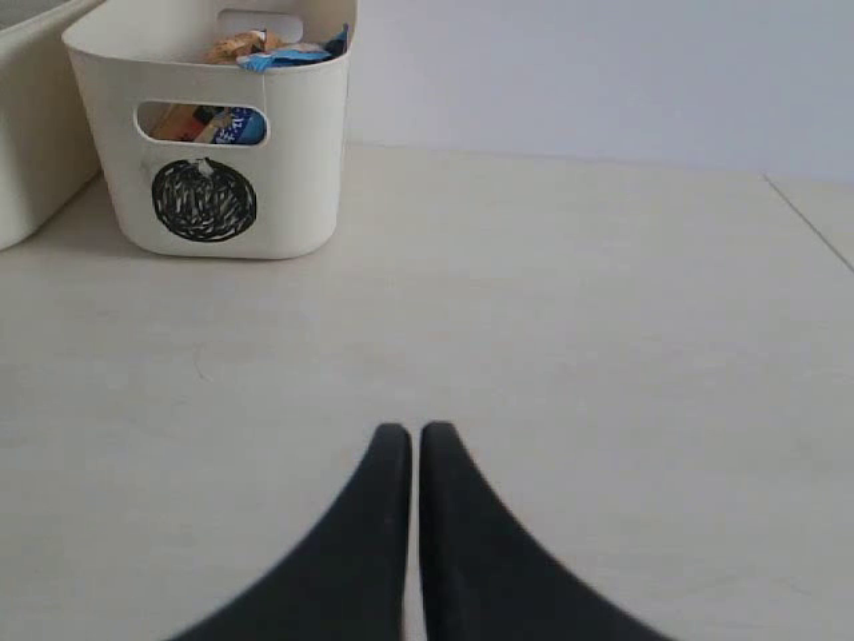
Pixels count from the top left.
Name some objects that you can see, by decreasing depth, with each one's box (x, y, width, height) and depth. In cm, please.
1. white plastic bin: [0, 0, 100, 250]; 47.0 cm
2. orange snack wrapper: [204, 31, 86, 33]; 46.1 cm
3. white plastic bin: [64, 0, 292, 259]; 44.0 cm
4. blue snack package: [238, 25, 112, 47]; 41.7 cm
5. blue snack package: [196, 107, 71, 39]; 40.7 cm
6. blue snack wrapper: [238, 49, 93, 23]; 40.3 cm

